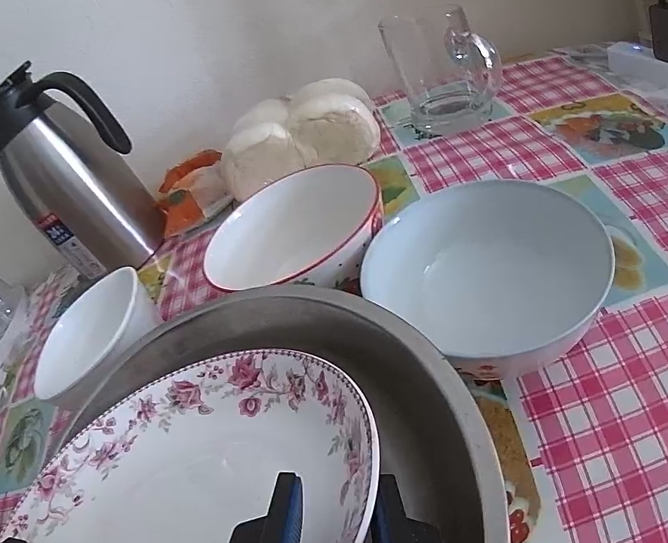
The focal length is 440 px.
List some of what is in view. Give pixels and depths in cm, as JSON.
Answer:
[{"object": "pale blue bowl", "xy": [488, 277], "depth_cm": 20.7}]

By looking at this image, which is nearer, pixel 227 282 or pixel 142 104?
pixel 227 282

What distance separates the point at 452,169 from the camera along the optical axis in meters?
0.336

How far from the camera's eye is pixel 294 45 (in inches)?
20.39

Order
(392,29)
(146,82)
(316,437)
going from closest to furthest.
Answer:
(316,437)
(392,29)
(146,82)

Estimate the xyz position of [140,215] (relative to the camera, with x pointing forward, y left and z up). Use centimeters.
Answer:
(45.5, 21.4, 7.1)

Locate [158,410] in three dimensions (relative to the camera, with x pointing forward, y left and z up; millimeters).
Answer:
(184, 83, -62)

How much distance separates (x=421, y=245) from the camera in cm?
22.3

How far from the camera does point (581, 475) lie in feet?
0.469

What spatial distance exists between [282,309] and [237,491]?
82mm

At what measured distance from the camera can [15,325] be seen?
1.764 ft

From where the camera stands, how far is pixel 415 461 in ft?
0.433

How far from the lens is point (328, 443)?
14.7cm

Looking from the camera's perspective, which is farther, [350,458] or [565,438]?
[565,438]

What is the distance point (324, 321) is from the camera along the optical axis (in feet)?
0.593

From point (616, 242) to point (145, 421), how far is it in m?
0.278

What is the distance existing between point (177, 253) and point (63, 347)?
15.9 centimetres

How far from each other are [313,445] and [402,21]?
0.385m
